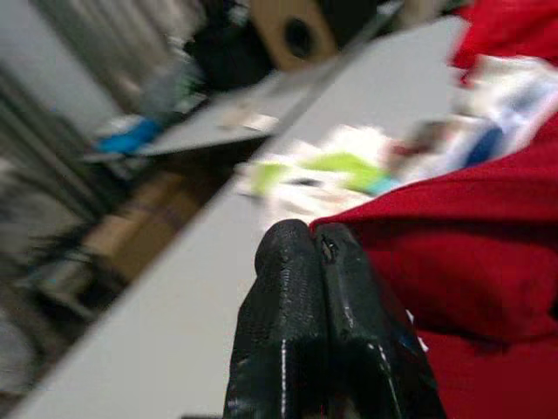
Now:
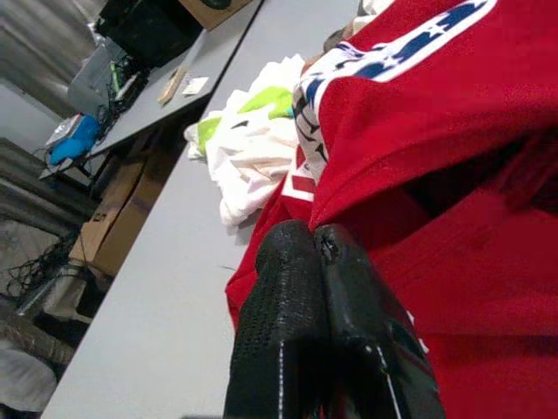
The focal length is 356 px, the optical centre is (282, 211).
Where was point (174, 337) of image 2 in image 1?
[179, 378]
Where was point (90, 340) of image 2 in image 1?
[87, 345]
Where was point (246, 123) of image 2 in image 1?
[311, 182]
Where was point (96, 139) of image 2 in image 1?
[146, 141]
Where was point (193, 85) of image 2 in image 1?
[256, 120]
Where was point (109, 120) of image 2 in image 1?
[165, 128]
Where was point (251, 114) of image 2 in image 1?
[317, 174]
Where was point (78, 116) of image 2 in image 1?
[140, 117]
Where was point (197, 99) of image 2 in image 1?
[259, 137]
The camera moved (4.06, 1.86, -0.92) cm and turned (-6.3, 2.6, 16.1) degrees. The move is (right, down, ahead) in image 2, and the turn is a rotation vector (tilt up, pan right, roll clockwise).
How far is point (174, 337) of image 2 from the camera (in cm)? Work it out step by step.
Same point in image 1: (179, 378)
Lens distortion: small
Without the rotation = (179, 378) rotated by (6.3, -2.6, -16.1) degrees = (210, 357)
Parallax in x = 210 − 174 = 36 px
Pixels from centre = 210 − 282 = -72 px
Depth = (focal length × move right − pixels from centre × move ahead) / parallax = (356 × 4.06 − (-72) × (-0.92)) / 36 = (1445.36 − 66.24) / 36 = 1379.12 / 36 = 38.3 cm
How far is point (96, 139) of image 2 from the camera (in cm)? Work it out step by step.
Same point in image 1: (146, 141)
Lens distortion: small
Without the rotation = (146, 141) rotated by (6.3, -2.6, -16.1) degrees = (104, 143)
Parallax in x = 104 − 96 = 8 px, too small to triangulate
Depth ≈ 127.3 cm
